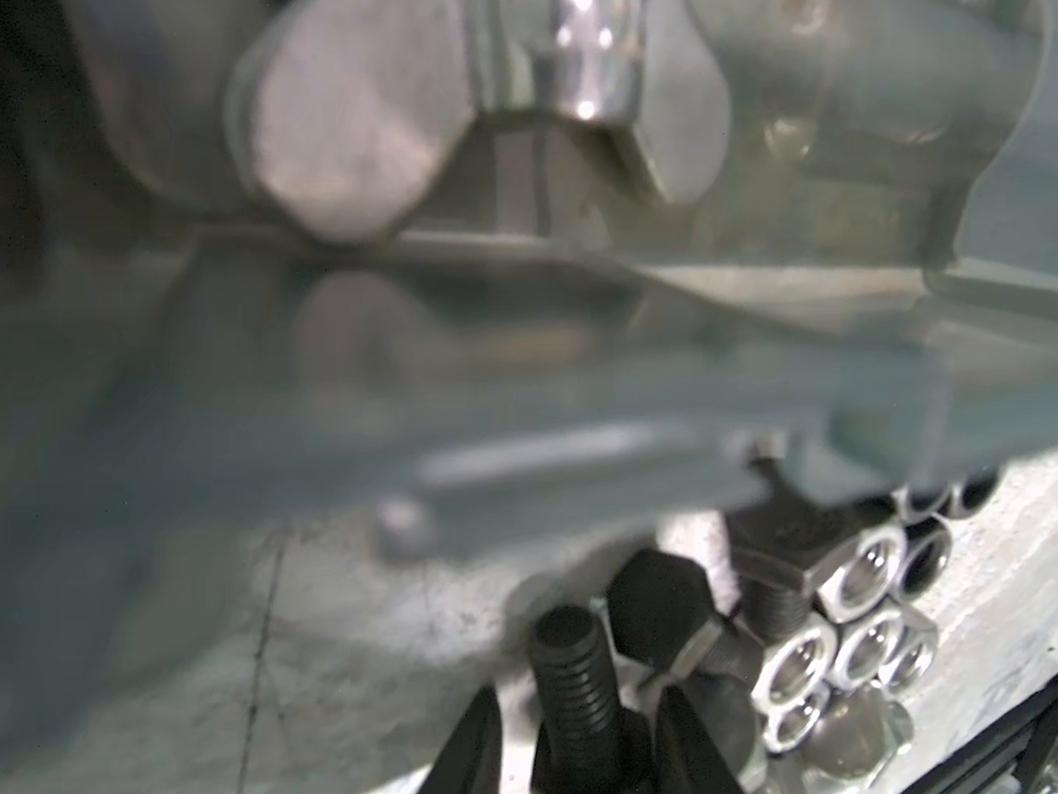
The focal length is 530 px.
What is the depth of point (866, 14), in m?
0.074
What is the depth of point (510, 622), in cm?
9.0
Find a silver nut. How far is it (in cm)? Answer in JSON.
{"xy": [867, 642], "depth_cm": 13.3}
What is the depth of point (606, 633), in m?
0.089
